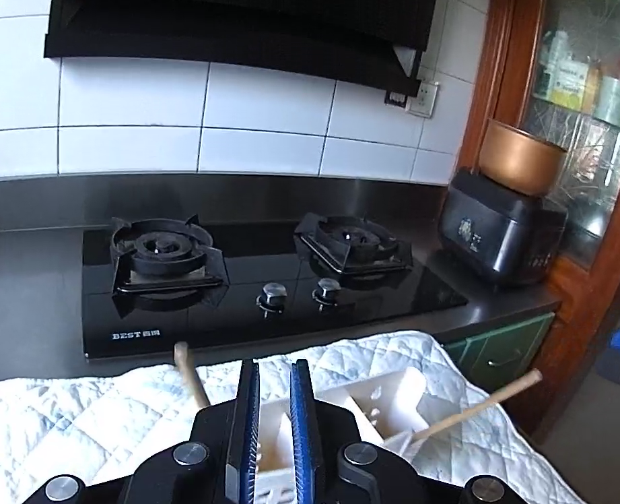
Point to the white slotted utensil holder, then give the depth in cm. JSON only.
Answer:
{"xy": [377, 403], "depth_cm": 35.9}

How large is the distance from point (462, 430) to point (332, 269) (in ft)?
1.509

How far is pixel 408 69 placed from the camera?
1.007 meters

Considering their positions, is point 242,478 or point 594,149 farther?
point 594,149

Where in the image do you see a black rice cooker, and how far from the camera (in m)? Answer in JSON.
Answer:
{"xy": [498, 236], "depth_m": 0.915}

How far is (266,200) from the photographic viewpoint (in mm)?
1036

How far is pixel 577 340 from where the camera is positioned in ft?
3.172

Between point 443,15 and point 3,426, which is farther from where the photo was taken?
point 443,15

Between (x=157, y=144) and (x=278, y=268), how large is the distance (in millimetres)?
395

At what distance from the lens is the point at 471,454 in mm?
442

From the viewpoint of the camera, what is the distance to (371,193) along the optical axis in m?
1.175

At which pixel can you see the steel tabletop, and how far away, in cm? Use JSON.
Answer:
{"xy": [0, 289], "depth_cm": 56.9}

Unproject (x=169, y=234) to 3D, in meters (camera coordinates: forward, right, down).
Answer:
(0.771, -0.269, -0.036)

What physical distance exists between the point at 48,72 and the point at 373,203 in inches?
36.07

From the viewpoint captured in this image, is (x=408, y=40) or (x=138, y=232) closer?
(x=138, y=232)

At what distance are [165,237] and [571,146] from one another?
1.109 m

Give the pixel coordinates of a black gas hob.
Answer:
(255, 277)

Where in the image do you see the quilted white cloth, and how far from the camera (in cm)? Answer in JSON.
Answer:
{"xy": [33, 437], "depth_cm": 33.2}

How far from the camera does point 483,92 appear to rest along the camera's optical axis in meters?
1.187

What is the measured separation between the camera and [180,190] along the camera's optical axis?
922mm

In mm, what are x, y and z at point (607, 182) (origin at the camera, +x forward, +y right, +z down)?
(925, 830, -199)

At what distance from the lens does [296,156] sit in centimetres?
105.0
